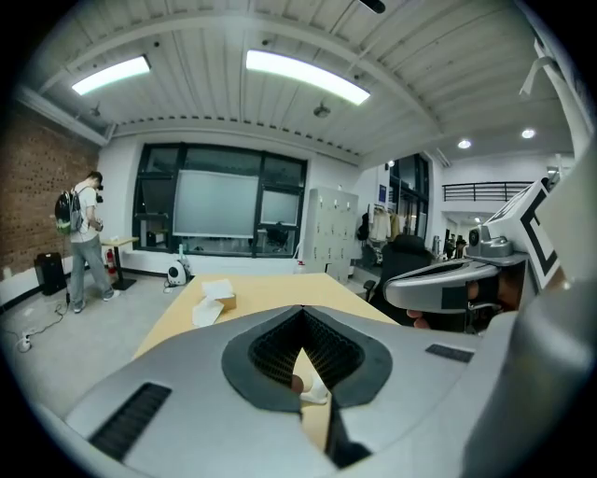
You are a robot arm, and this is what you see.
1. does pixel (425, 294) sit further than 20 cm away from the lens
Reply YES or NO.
NO
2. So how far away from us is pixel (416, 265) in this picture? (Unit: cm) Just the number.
112.8
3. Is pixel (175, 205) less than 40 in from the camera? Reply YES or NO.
NO
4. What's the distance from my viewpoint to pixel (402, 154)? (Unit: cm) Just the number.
198.2
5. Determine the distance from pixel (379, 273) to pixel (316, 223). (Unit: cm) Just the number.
170.3
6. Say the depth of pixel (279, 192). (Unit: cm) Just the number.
275.3
